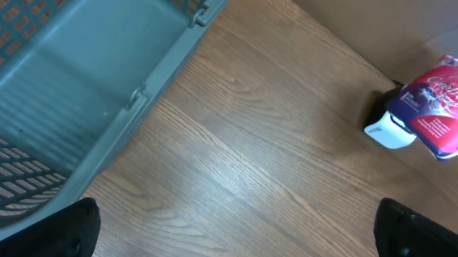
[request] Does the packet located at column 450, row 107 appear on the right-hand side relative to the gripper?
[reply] yes
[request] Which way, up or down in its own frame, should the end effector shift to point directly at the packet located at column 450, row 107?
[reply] It's down.
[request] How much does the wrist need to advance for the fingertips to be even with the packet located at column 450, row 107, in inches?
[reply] About 10.9 in along the axis.
